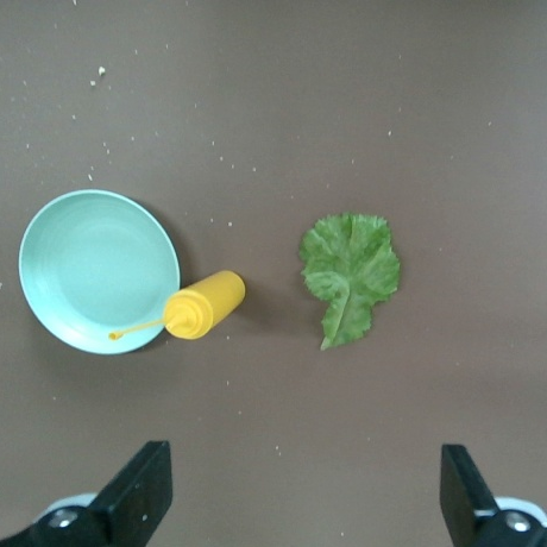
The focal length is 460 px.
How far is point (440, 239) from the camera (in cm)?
54.8
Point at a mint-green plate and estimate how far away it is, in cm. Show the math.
Pixel: (98, 266)
Edge pixels: (67, 343), (127, 199)
Size in the image = √((127 − 67)² + (343 − 199)²) = 156 px
True size ≈ 19.6 cm
Depth = focal length × true size / size in the image = 460 × 19.6 / 156 = 57.8 cm
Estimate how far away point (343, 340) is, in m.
0.571
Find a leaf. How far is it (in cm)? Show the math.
Pixel: (352, 266)
Edge pixels: (336, 215), (367, 330)
Size in the image = √((367 − 336)² + (330 − 215)²) = 119 px
True size ≈ 14.4 cm
Depth = focal length × true size / size in the image = 460 × 14.4 / 119 = 55.7 cm
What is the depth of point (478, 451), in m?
0.592
